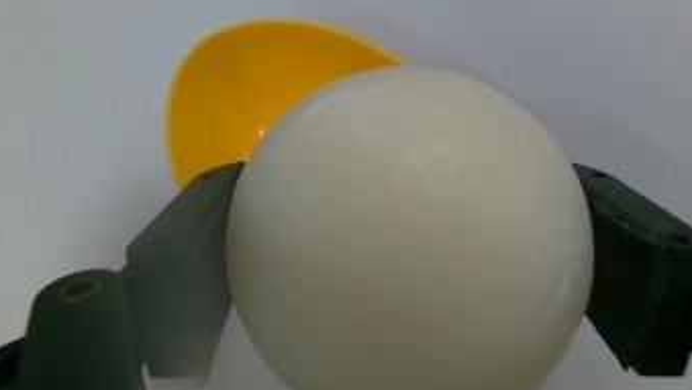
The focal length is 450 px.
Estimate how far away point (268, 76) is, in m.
0.147
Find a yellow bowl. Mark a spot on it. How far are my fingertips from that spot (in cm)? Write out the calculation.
Where the fingertips would meet: at (393, 188), depth ≈ 11.2 cm
Yellow bowl: at (264, 62), depth ≈ 14.5 cm
Forward = object depth - fingertip depth = 14.5 - 11.2 = 3.3 cm
Right of the fingertips ≈ -4.0 cm
Down from the fingertips ≈ -3.9 cm
Distance = √(forward² + right² + down²) = √(3.3² + (-4.0)² + (-3.9)²) = 6.5 cm
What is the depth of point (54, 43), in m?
0.216
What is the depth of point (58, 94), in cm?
20.8
